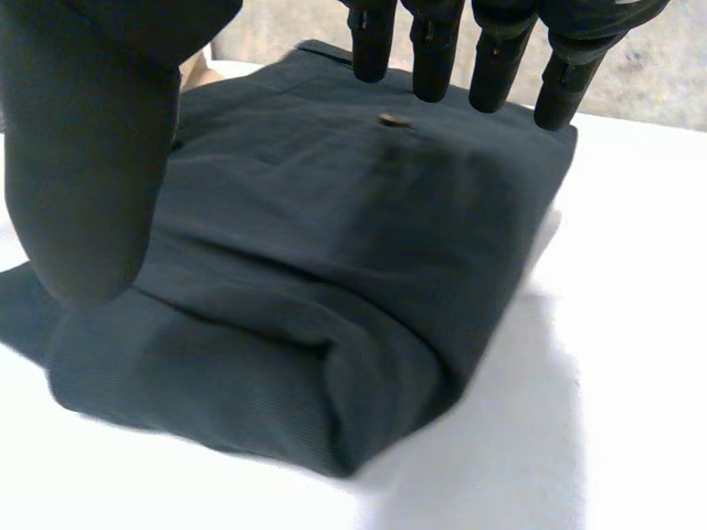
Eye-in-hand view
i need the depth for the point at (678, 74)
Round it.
53 cm
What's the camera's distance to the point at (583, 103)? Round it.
60 cm
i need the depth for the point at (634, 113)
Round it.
57 cm
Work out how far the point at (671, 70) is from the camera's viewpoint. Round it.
54 cm
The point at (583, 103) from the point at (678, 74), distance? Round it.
11 cm
